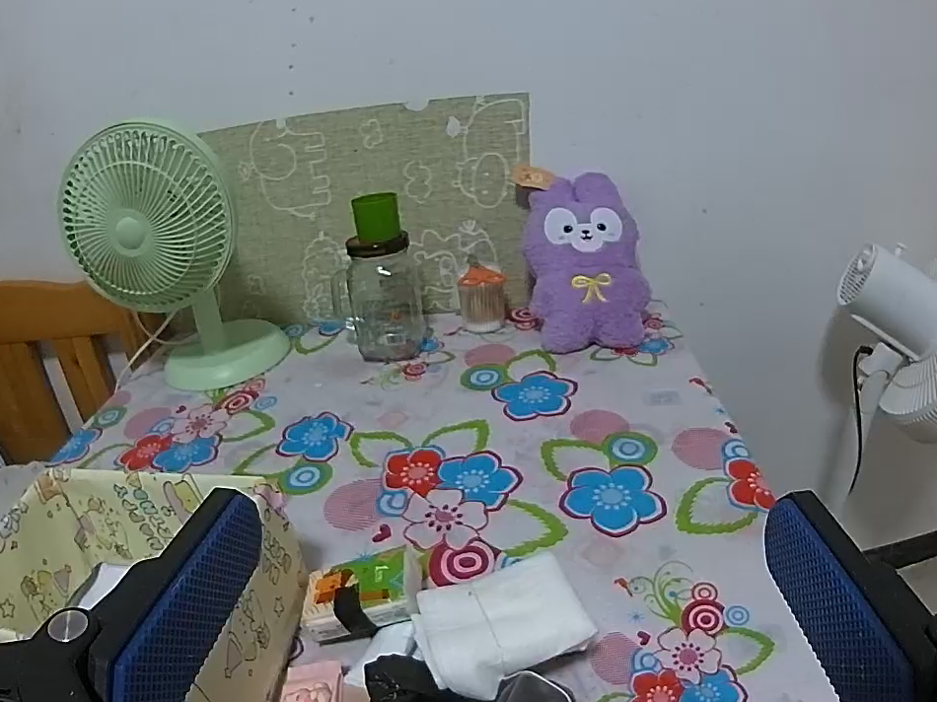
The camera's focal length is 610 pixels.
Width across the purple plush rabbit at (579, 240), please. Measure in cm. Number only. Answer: 12.4
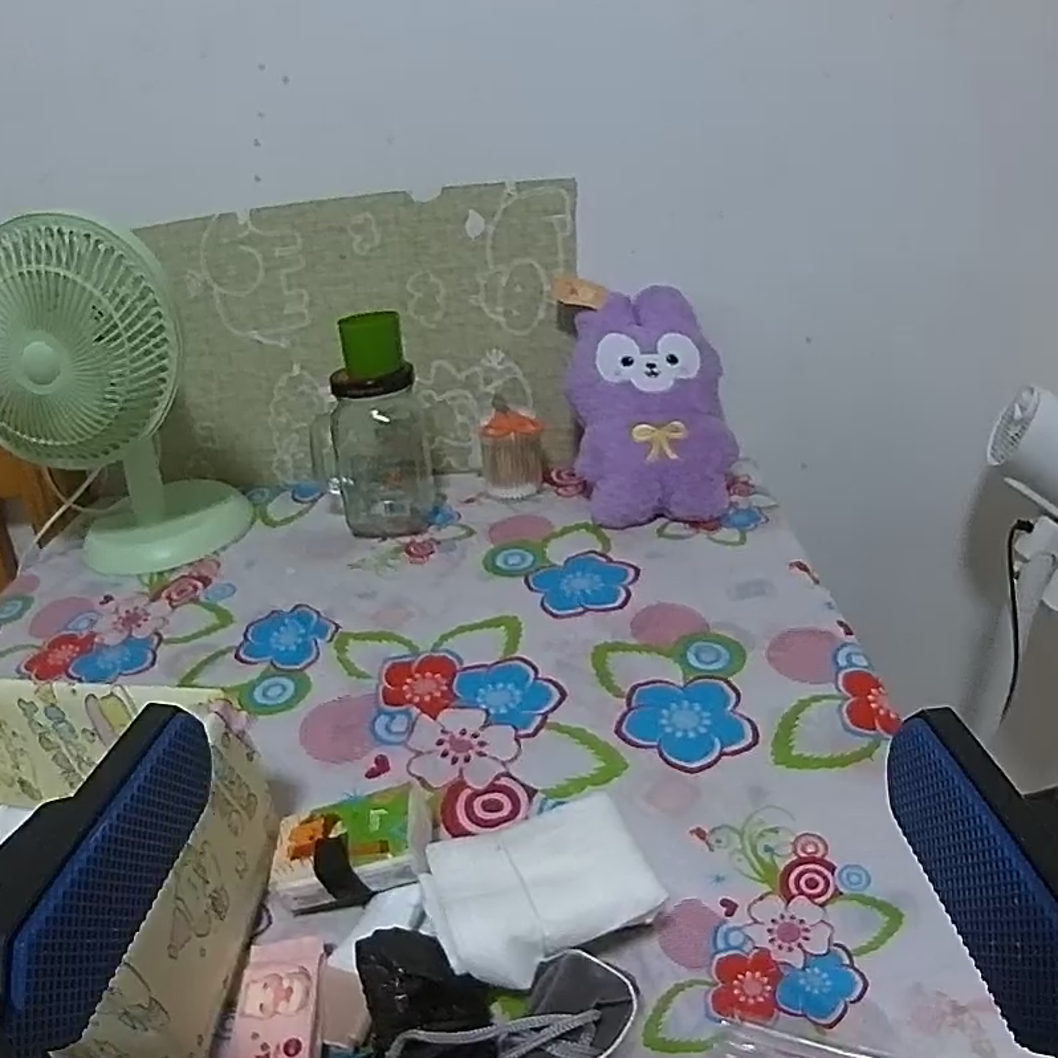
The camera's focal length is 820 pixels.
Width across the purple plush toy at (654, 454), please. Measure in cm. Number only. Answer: 12.1
